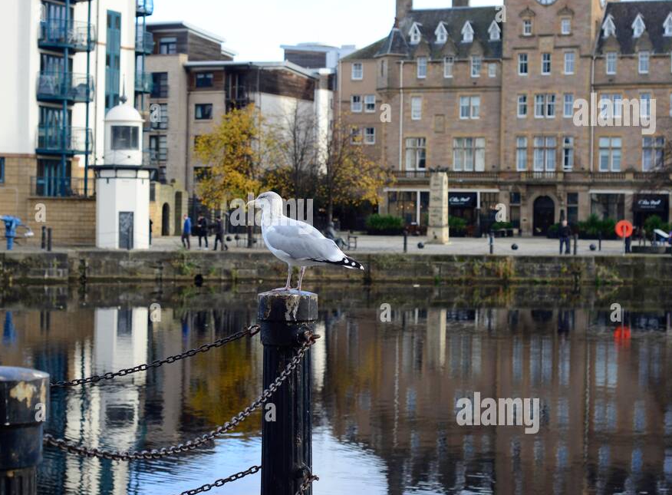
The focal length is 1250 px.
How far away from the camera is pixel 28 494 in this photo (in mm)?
4903

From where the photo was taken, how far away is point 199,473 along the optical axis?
47.1ft

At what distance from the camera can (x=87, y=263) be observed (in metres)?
45.1

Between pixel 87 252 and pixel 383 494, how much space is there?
1310 inches

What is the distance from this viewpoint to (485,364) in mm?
25595

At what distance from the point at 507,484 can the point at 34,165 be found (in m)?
43.3

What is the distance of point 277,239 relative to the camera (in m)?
9.86

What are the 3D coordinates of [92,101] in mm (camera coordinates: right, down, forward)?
(-11901, -7129, 60412)

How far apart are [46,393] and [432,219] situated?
188ft

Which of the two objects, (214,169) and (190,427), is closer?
(190,427)

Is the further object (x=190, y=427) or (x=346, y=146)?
(x=346, y=146)

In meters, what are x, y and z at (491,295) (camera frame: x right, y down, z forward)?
(5.44, 1.67, 44.09)

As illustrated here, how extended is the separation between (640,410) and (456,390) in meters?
3.27

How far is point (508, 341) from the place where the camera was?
29.7 meters

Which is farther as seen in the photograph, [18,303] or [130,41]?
[130,41]

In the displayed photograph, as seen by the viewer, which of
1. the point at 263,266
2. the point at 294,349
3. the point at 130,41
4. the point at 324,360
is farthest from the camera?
the point at 130,41

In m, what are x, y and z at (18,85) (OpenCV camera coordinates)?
(-14.01, -7.14, 54.29)

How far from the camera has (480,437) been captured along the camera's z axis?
17373mm

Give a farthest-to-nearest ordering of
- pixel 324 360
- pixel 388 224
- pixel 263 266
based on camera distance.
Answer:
pixel 388 224 > pixel 263 266 > pixel 324 360

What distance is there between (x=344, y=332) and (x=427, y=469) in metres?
15.8

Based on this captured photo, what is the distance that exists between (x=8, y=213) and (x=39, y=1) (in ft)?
31.6

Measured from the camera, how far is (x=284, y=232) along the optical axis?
388 inches

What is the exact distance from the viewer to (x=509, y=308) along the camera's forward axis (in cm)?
3886
